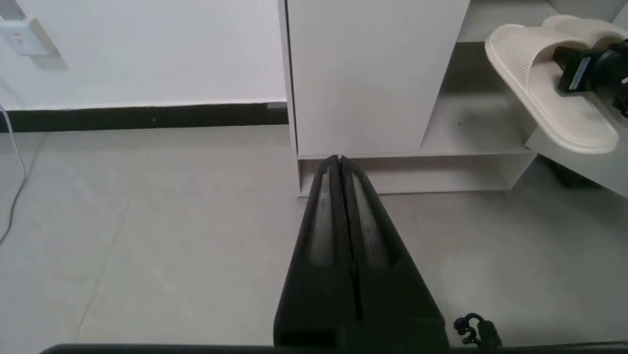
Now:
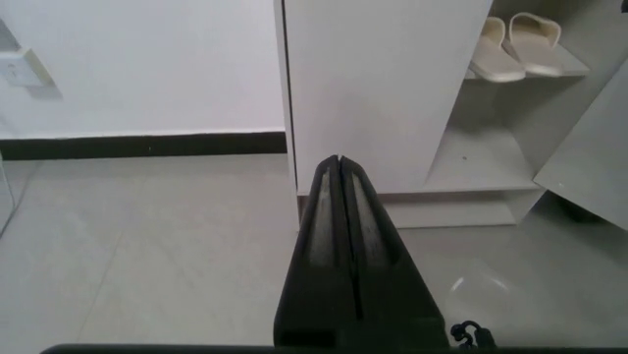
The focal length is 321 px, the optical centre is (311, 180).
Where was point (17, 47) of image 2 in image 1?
[22, 16]
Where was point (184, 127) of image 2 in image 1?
[187, 98]
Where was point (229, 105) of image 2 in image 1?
[230, 76]
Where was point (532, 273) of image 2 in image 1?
[521, 235]
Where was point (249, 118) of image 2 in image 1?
[250, 89]
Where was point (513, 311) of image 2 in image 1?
[502, 268]
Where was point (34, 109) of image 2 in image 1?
[40, 80]
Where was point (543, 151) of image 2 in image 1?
[533, 116]
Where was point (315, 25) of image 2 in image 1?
out of view
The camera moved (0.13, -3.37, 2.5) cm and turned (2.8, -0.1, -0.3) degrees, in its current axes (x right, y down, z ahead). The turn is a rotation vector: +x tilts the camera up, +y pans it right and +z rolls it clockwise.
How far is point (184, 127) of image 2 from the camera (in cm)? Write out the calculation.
Match in image 1: (187, 98)
Lens distortion: small
Without the rotation = (187, 98) rotated by (-2.8, 0.1, 0.3) degrees = (189, 114)
Shift in y = 114 - 127 = -13 px
Pixels from centre = 114 - 180 = -66 px
Depth = (focal length * move down - pixels from centre * move ahead) / shift = (321 * (-3.37) - (-66) * 2.5) / (-13) = (-1081.77 - (-165)) / (-13) = -916.77 / (-13) = 70.5 cm
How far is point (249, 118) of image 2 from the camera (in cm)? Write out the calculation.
Match in image 1: (250, 89)
Lens distortion: small
Without the rotation = (250, 89) rotated by (-2.8, 0.1, 0.3) degrees = (252, 105)
Shift in y = 105 - 118 = -13 px
Pixels from centre = 105 - 180 = -75 px
Depth = (focal length * move down - pixels from centre * move ahead) / shift = (321 * (-3.37) - (-75) * 2.5) / (-13) = (-1081.77 - (-187.5)) / (-13) = -894.27 / (-13) = 68.8 cm
